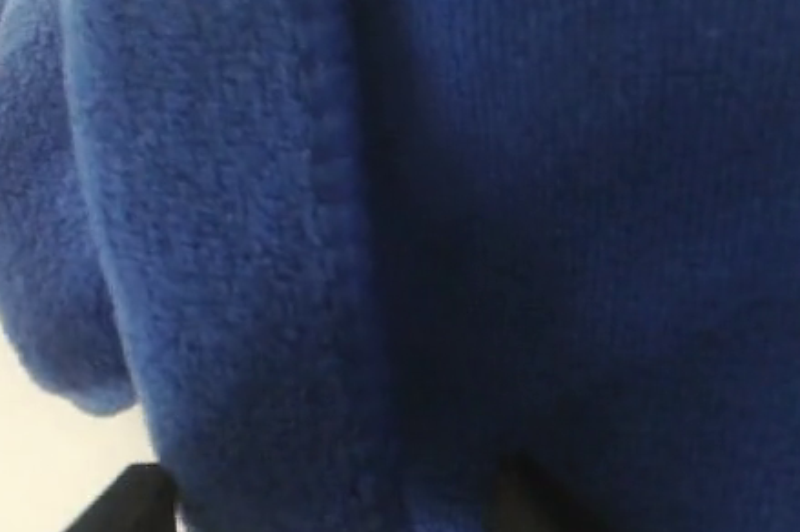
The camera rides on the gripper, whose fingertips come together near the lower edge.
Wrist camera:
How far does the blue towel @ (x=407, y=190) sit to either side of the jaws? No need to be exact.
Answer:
9 millimeters right.
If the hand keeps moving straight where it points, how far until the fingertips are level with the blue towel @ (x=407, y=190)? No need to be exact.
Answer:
About 6 millimeters.
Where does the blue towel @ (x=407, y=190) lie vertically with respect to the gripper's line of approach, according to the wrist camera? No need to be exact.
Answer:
44 millimeters up.
